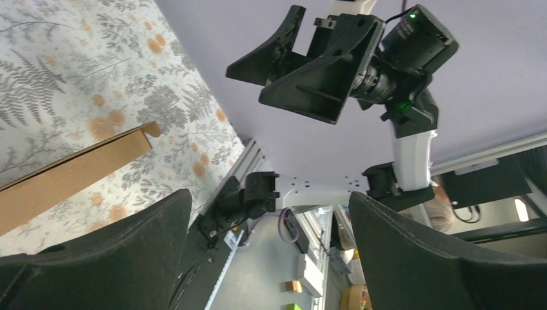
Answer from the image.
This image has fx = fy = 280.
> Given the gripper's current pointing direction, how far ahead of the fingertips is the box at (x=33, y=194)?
0.042 m
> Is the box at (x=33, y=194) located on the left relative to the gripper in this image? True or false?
True
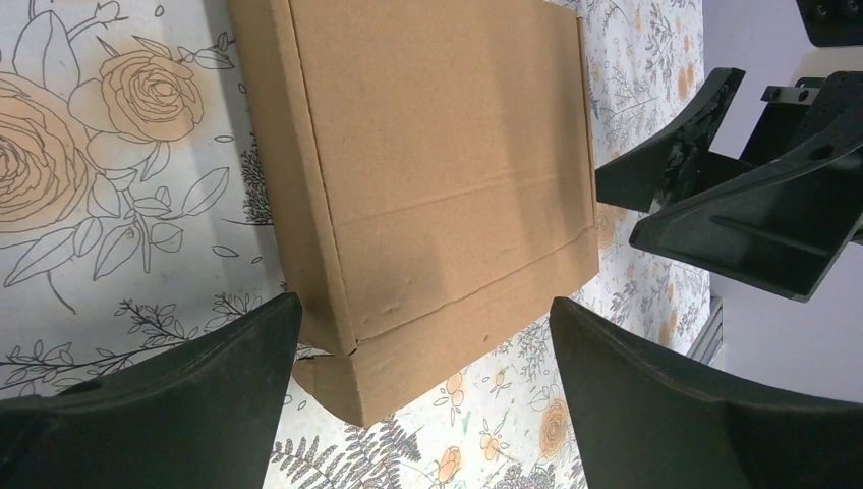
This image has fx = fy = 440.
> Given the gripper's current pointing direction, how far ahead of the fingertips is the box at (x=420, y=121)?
0.061 m
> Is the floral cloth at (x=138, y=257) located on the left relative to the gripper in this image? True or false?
True
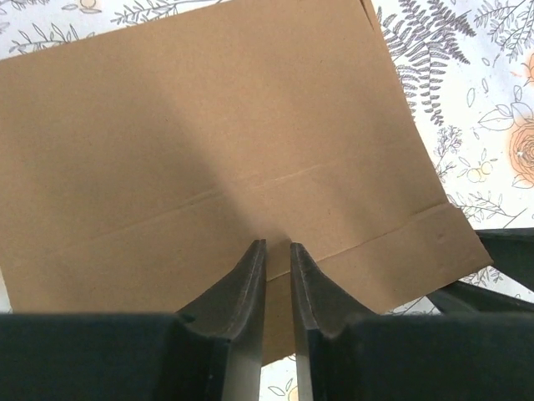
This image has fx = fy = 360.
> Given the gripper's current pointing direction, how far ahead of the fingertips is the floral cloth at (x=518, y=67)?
0.137 m
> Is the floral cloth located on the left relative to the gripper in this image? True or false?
False
